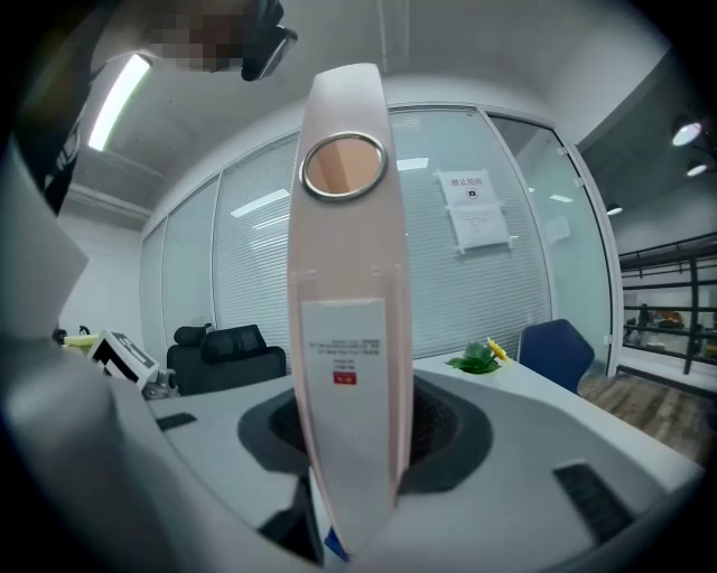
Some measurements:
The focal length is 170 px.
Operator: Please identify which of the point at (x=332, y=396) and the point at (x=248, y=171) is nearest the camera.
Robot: The point at (x=332, y=396).
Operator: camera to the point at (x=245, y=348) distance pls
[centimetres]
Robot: About 78.4 cm.
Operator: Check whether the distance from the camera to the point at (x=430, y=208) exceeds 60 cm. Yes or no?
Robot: Yes.
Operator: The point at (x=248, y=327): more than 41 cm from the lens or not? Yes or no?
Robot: Yes.
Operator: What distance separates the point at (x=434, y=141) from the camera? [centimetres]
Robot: About 83.4 cm.
